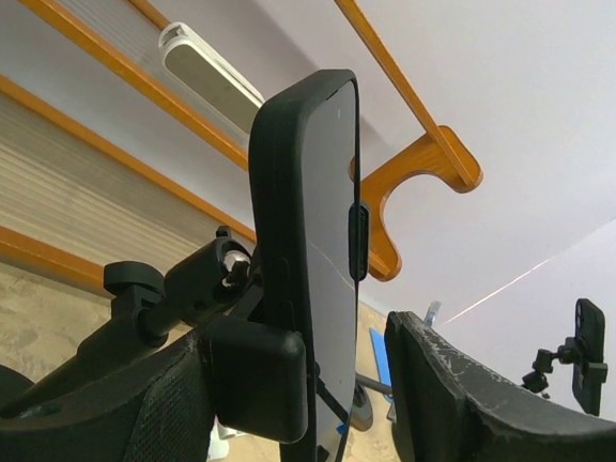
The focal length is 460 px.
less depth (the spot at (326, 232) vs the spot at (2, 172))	The spot at (326, 232).
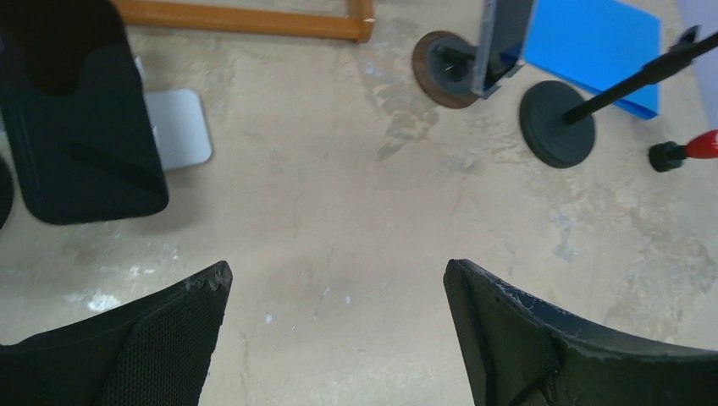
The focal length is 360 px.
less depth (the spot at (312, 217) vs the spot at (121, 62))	The spot at (121, 62).
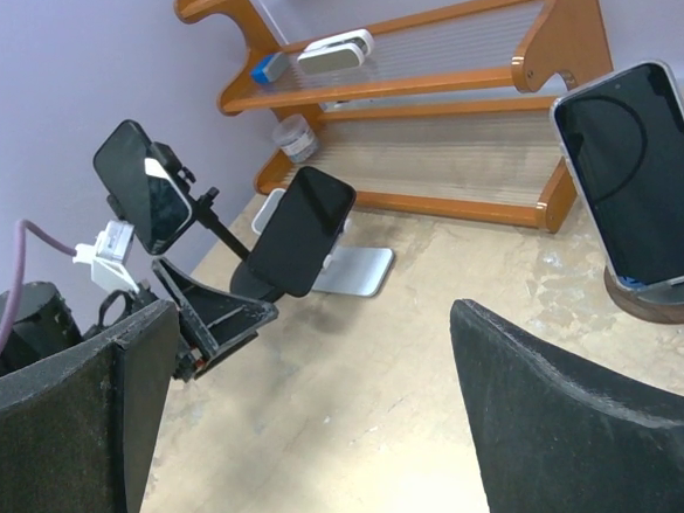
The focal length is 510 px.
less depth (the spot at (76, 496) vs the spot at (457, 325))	The spot at (76, 496).
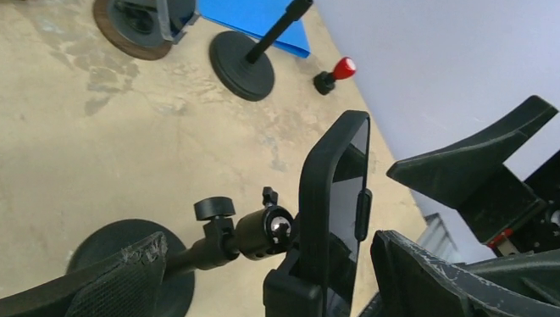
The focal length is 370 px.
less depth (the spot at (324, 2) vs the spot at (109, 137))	The spot at (109, 137).
